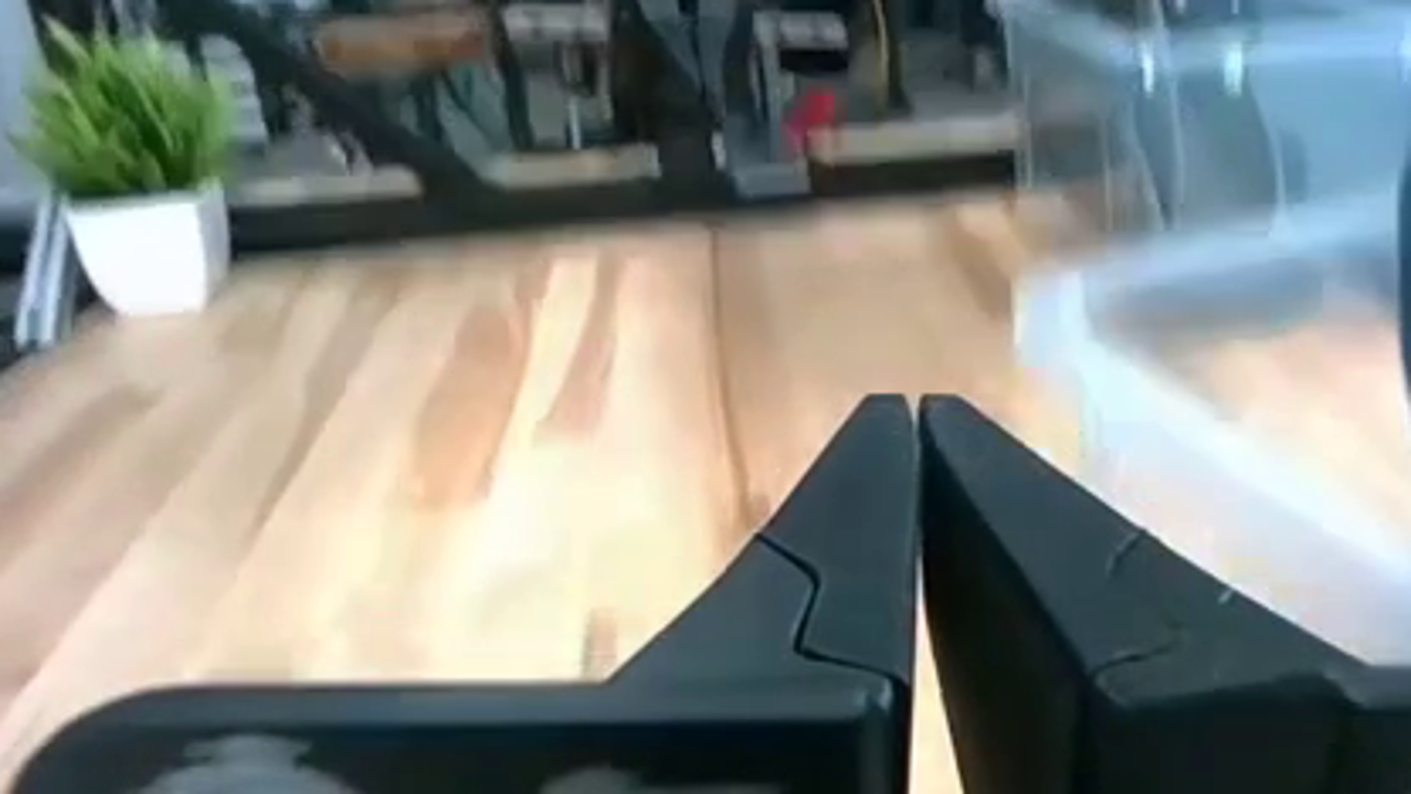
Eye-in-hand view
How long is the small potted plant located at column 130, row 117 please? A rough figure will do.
~6 inches
